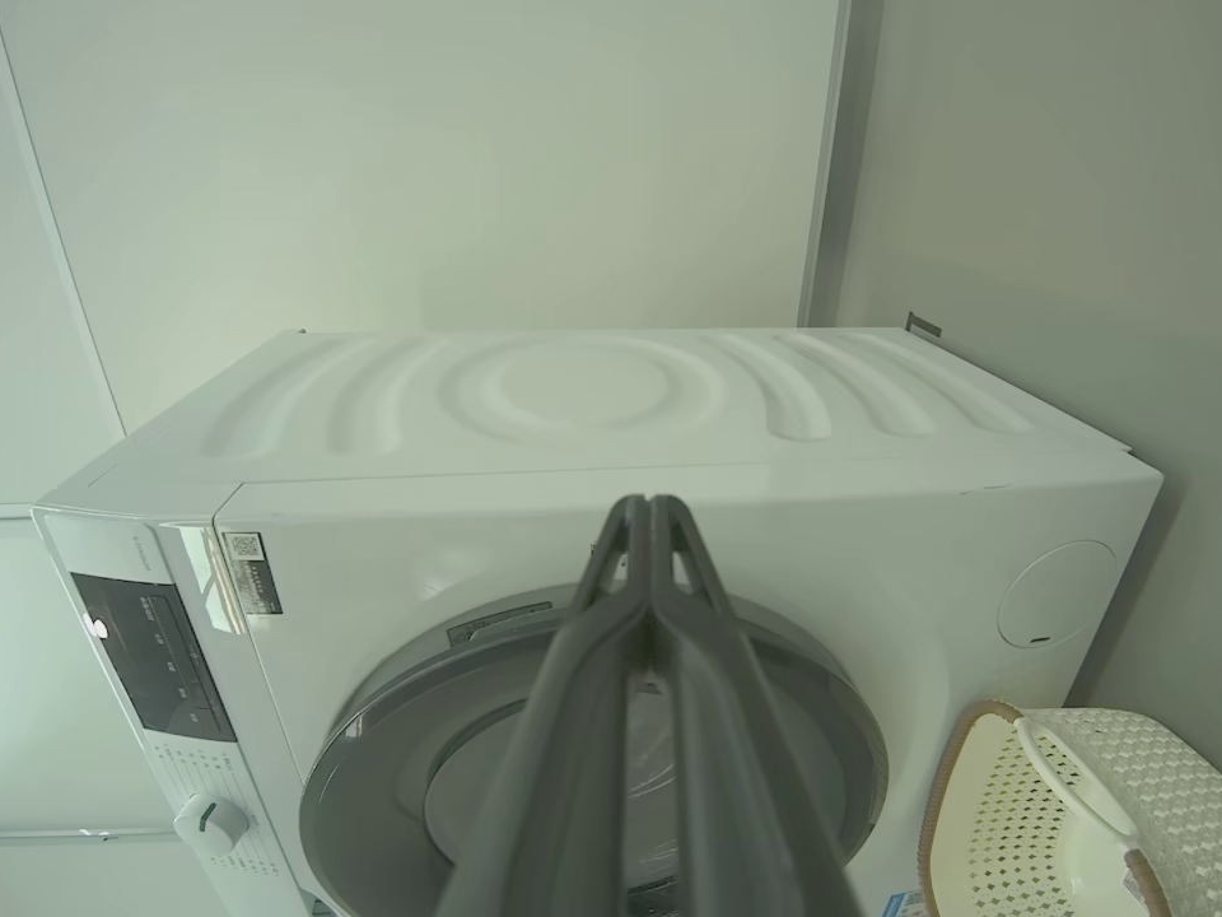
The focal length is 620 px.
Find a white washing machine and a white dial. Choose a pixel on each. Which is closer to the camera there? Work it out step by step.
White washing machine: at (325, 539), depth ≈ 43.2 cm
White dial: at (211, 823), depth ≈ 55.1 cm
Depths: 43.2 < 55.1
Closer to the camera: white washing machine
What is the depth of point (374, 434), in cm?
53.6
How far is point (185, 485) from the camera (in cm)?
45.4
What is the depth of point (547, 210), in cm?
96.7
